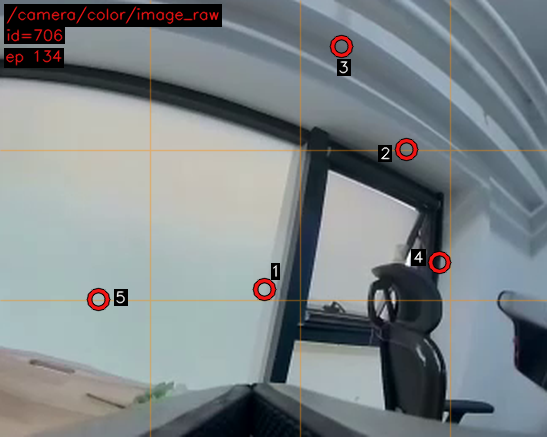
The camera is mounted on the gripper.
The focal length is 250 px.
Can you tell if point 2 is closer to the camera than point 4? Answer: Yes
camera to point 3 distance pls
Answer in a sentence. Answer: The camera is 96.9cm from point 3.
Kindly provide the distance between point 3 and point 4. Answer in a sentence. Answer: The distance is about 124.0cm.
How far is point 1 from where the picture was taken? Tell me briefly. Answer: Around 104.4cm.
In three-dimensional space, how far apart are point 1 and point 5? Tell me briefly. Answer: Roughly 66.6cm in a straight line.
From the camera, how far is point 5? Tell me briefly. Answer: 79.3cm, roughly.
